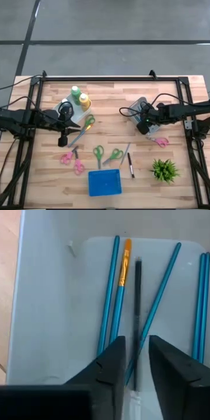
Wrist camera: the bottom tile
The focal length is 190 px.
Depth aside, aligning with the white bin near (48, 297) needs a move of 0.06 metres left and 0.02 metres up.
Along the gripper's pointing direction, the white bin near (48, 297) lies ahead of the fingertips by 0.02 metres.
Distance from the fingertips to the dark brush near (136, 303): 0.06 metres.
